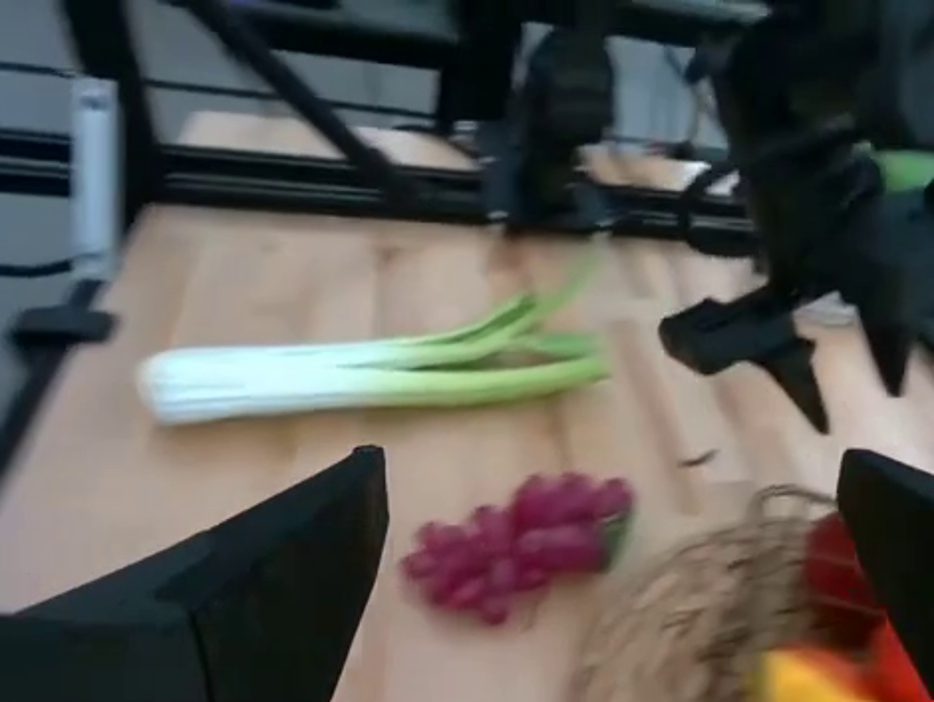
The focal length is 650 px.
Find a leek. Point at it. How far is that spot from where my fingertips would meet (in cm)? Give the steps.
Where the fingertips would meet: at (626, 471), depth: about 10.9 cm
Leek: at (372, 368), depth: about 43.3 cm
Ahead = object depth - fingertip depth = 43.3 - 10.9 = 32.4 cm
Right of the fingertips: about -13.8 cm
Down from the fingertips: about -1.4 cm
Straight-line distance = sqrt(ahead^2 + right^2 + down^2) = sqrt(32.4^2 + (-13.8)^2 + (-1.4)^2) = 35.2 cm
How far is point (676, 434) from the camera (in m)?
0.489
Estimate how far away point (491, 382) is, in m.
0.456
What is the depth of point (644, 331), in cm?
57.1
